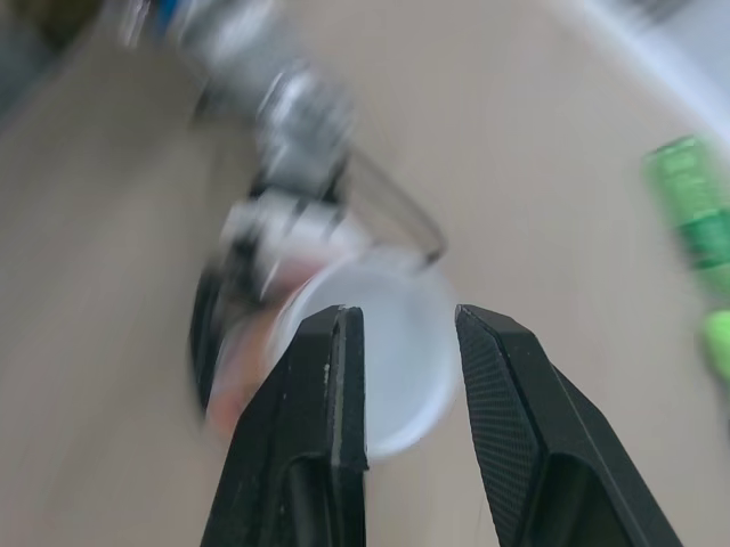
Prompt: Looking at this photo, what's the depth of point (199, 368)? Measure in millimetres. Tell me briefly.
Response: Point (199, 368) appears at a camera distance of 235 millimeters.

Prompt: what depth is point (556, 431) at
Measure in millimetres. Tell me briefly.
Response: The depth of point (556, 431) is 62 millimeters.

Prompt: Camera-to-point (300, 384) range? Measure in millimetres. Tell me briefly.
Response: Point (300, 384) appears at a camera distance of 68 millimeters.

